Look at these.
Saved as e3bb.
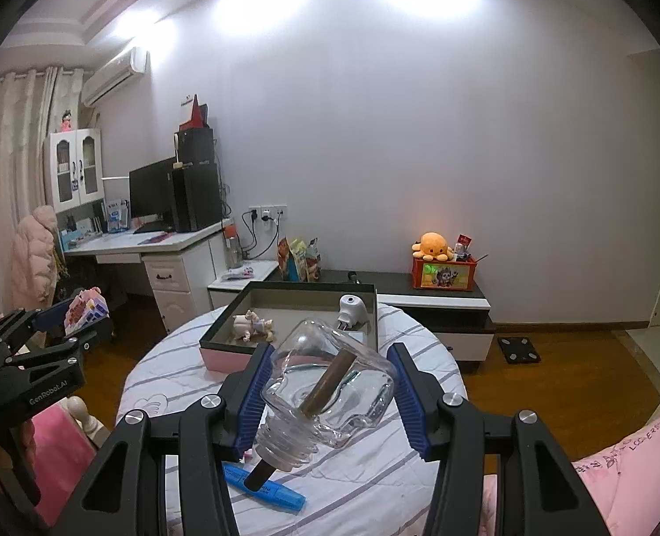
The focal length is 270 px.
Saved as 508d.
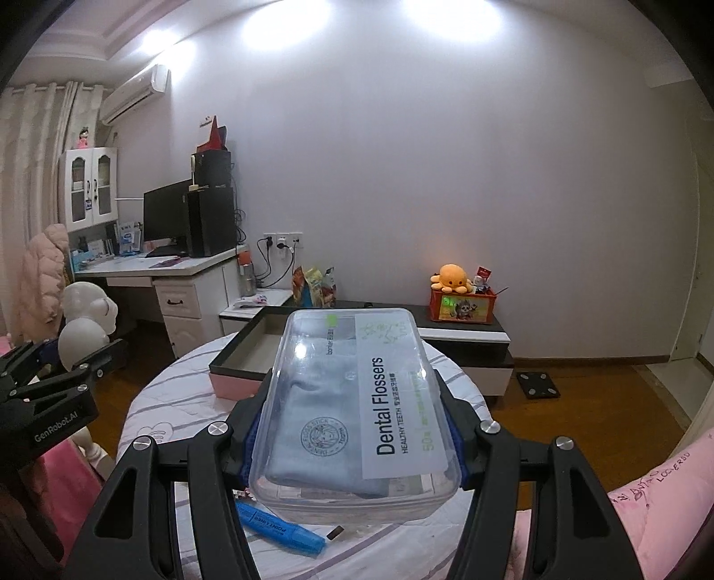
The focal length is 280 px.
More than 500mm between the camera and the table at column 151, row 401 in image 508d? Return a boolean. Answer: false
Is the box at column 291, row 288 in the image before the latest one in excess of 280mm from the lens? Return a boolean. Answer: true
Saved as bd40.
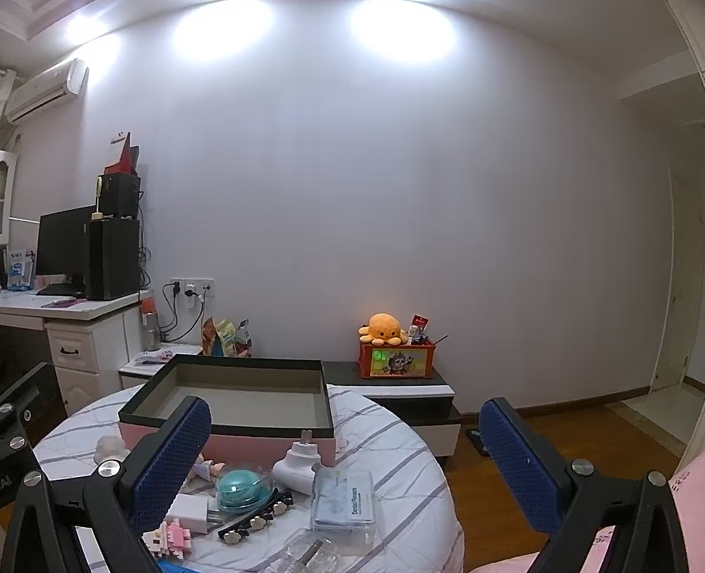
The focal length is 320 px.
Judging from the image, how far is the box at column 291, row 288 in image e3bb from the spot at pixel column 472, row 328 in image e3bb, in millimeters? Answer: 1011mm
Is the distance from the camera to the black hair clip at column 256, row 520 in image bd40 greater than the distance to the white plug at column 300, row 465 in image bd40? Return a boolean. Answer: false
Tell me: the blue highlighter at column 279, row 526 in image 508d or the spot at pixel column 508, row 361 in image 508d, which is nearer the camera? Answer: the blue highlighter at column 279, row 526 in image 508d
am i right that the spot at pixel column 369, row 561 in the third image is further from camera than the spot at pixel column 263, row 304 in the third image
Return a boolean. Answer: false
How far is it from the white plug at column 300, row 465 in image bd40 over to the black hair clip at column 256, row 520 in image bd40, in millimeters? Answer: 80mm
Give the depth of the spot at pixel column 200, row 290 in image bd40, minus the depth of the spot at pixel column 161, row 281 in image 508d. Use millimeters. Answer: 327mm
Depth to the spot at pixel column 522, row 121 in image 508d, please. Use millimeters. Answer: 1062mm
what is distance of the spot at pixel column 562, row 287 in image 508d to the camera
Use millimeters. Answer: 1355mm
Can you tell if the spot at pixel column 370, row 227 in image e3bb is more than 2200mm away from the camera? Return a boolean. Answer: false
